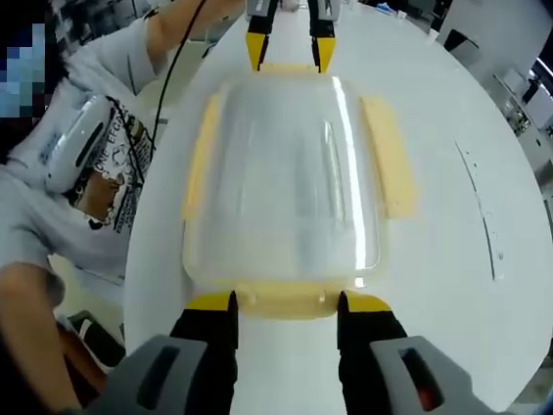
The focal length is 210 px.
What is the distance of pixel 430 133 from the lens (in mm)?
309

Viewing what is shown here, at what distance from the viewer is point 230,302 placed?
0.094 metres

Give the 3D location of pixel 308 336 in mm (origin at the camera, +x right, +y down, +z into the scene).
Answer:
(33, 138, 189)

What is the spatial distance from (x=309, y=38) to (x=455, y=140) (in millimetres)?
489

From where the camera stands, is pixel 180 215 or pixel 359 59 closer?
pixel 180 215

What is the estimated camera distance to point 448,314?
7.20 inches

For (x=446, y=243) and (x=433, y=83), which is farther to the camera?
(x=433, y=83)

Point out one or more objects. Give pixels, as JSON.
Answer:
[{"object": "end latch", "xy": [287, 299]}]

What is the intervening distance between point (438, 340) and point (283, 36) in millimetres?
776

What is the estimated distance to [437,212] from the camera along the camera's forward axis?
243 mm

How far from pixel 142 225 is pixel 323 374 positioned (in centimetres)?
28.8

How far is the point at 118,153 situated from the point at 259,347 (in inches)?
14.03

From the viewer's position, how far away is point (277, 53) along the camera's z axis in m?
0.406

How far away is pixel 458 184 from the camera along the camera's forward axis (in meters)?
0.264

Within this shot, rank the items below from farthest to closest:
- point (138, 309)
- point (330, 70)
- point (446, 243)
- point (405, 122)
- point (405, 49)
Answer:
point (405, 49) > point (330, 70) > point (405, 122) > point (446, 243) > point (138, 309)

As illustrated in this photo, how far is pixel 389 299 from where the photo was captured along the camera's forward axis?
201 mm

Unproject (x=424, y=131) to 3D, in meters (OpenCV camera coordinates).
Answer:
(0.288, -0.149, 0.310)

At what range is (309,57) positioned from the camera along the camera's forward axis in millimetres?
399
